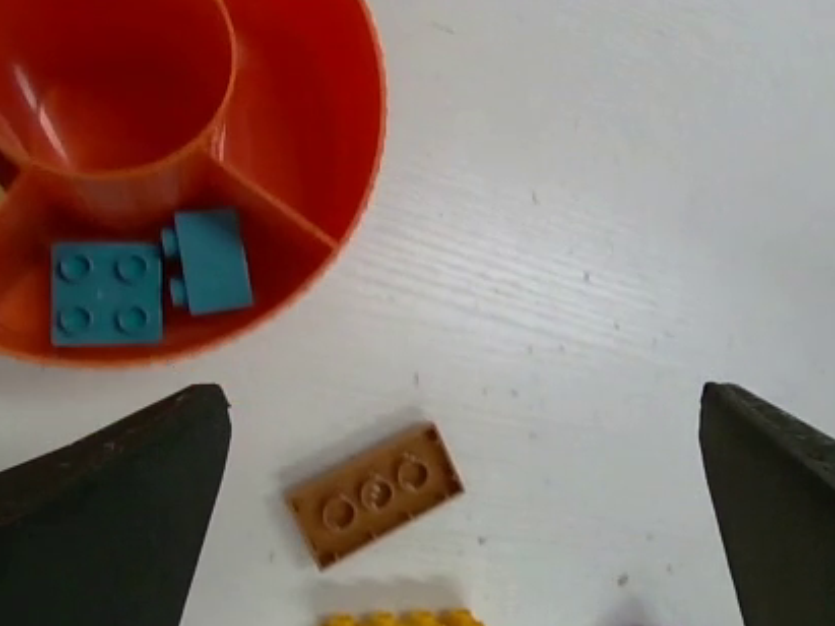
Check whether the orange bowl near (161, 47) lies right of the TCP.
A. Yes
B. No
B. No

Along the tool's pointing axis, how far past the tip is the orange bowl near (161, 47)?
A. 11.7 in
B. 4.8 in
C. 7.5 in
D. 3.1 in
B. 4.8 in

